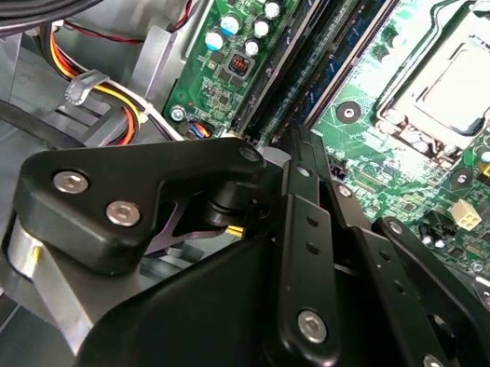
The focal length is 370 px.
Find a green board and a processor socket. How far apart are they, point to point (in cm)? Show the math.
Green board: at (210, 98), depth ≈ 18.3 cm
Processor socket: at (473, 70), depth ≈ 16.5 cm
Difference across the image ≈ 12.2 cm
Depth difference = 18.3 - 16.5 = 1.8 cm
Distance = sqrt(difference across the image^2 + depth difference^2) = sqrt(12.2^2 + 1.8^2) = 12.3 cm
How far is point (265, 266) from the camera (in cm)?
8.2
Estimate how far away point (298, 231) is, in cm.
8.7
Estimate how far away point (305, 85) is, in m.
0.17
